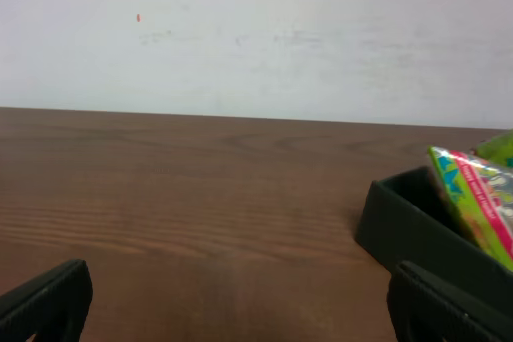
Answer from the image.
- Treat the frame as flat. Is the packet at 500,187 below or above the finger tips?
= above
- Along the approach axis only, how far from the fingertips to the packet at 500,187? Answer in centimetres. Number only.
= 13.7
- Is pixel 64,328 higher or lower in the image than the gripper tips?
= lower
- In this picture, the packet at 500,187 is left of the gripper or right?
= right
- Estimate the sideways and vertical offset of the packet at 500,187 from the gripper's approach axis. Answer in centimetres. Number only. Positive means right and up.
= 19.7, -5.0
